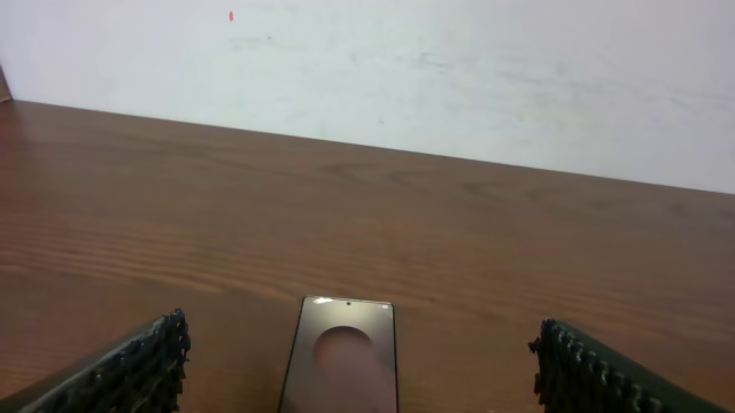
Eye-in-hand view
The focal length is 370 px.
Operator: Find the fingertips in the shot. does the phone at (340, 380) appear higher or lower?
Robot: Lower
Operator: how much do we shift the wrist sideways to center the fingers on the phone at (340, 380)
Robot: Left by 2.0cm
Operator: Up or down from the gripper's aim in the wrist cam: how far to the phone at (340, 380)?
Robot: Down by 15.4cm
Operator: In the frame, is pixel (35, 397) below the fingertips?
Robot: Yes
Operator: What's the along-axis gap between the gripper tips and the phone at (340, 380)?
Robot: 11.2cm
